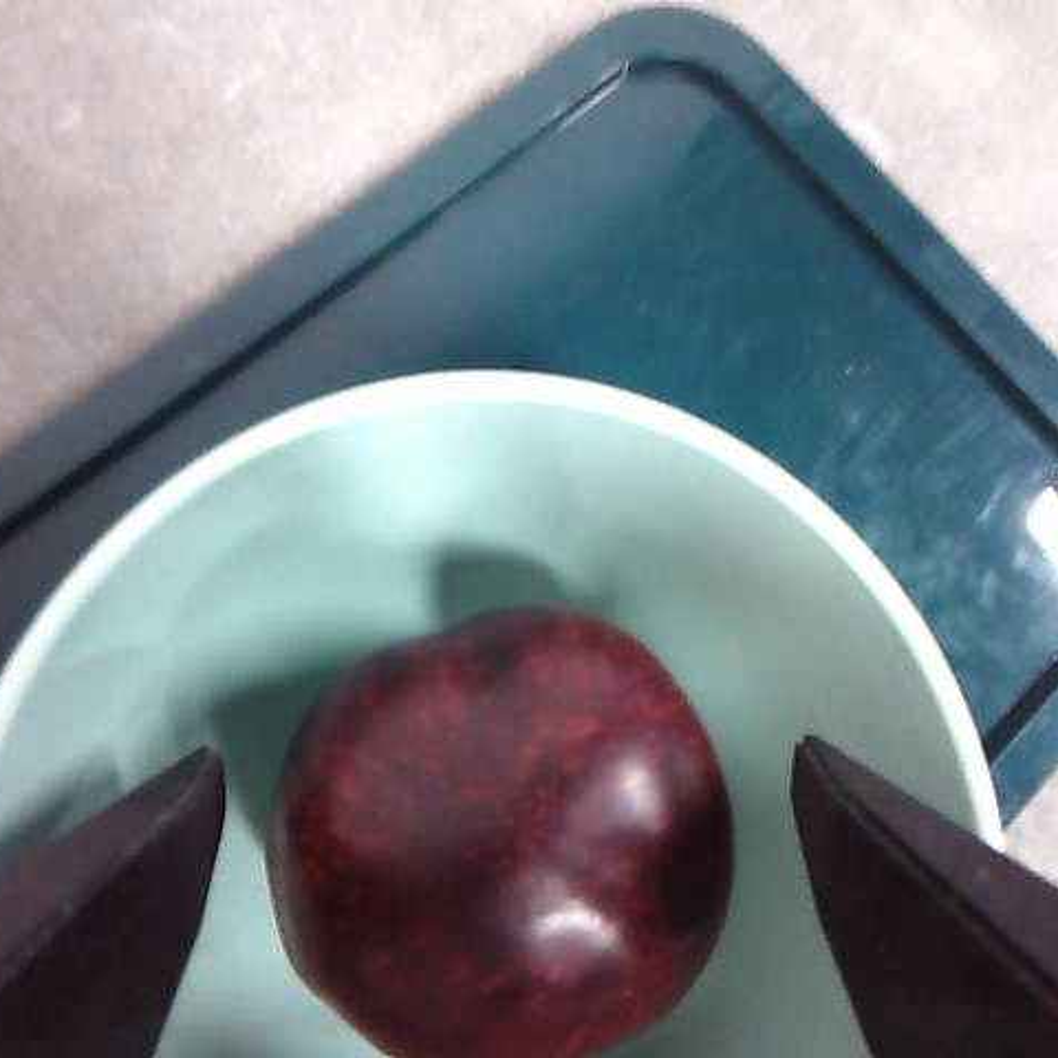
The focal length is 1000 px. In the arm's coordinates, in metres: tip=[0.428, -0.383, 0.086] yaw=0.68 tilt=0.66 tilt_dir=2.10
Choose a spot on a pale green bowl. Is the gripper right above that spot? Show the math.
Pale green bowl: at (380, 512)
Going straight down, the gripper lands at: (520, 771)
Gap right in the image ≈ -0.018 m
Gap up in the image ≈ 0.039 m
Image right, in the arm's axes = (cos(yaw), sin(yaw)) = (cos(0.68), sin(0.68)) = (0.778, 0.629)
Image up, in the arm's axes = (-sin(yaw), cos(yaw)) = (-0.629, 0.778)
Move = gap right · image right + gap up · image up = -0.018 · (0.778, 0.629) + 0.039 · (-0.629, 0.778) = (-0.039, 0.019) m
Target = tip + move = (0.428, -0.383) + (-0.039, 0.019) = (0.389, -0.364) m
Length of the move = √((-0.039)² + 0.019²) = 0.043 m
Lined up (within 0.02 m)? 0.043 ≥ 0.02, so no
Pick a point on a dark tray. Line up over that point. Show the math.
Dark tray: at (655, 221)
Going straight down, the gripper lands at: (520, 771)
Gap right in the image ≈ 0.033 m
Gap up in the image ≈ 0.109 m
Image right, in the arm's axes = (cos(yaw), sin(yaw)) = (cos(0.68), sin(0.68)) = (0.778, 0.629)
Image up, in the arm's axes = (-sin(yaw), cos(yaw)) = (-0.629, 0.778)
Move = gap right · image right + gap up · image up = 0.033 · (0.778, 0.629) + 0.109 · (-0.629, 0.778) = (-0.043, 0.106) m
Target = tip + move = (0.428, -0.383) + (-0.043, 0.106) = (0.385, -0.277) m
Length of the move = √((-0.043)² + 0.106²) = 0.114 m
Already lined up (within 0.02 m)? 0.114 ≥ 0.02, so no
